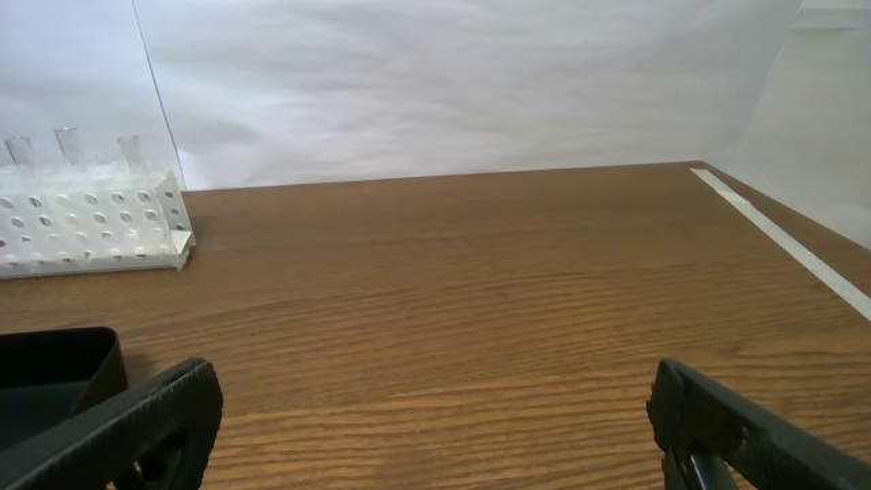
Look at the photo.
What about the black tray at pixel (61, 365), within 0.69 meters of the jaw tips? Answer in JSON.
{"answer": true}

